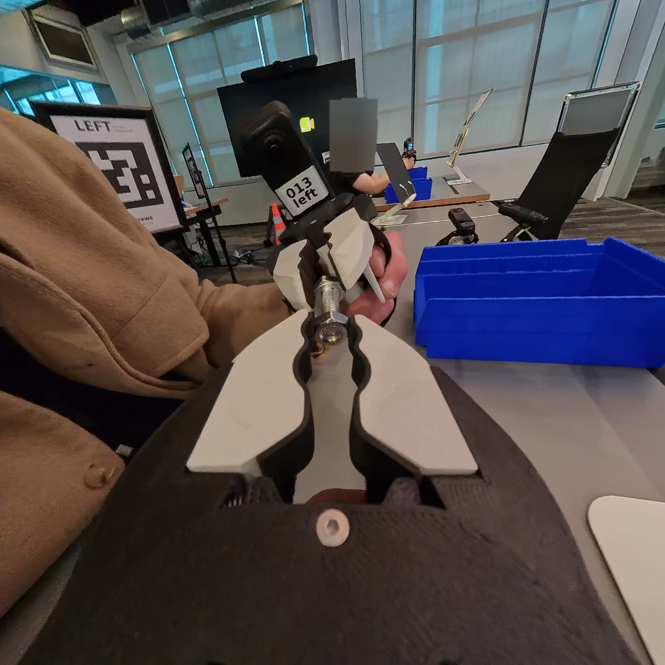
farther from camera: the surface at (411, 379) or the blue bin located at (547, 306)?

blue bin located at (547, 306)

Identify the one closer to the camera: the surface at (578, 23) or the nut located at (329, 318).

nut located at (329, 318)

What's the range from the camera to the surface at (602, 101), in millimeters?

1261

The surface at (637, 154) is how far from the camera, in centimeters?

360.6

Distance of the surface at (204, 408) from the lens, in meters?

0.078

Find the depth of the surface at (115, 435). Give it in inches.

10.8

